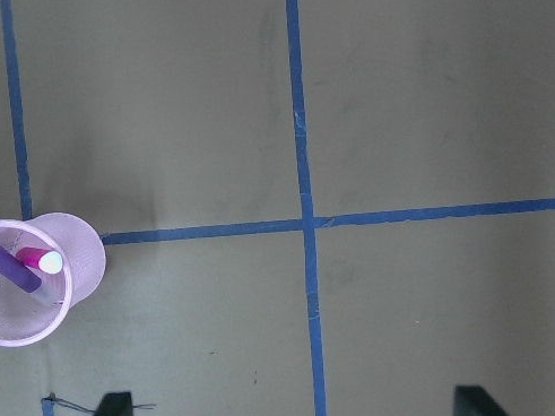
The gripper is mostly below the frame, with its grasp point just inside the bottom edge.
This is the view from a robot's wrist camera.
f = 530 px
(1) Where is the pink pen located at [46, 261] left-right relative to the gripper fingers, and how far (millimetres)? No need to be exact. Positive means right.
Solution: -152
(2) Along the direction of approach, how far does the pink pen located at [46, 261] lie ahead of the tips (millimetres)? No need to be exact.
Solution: 200
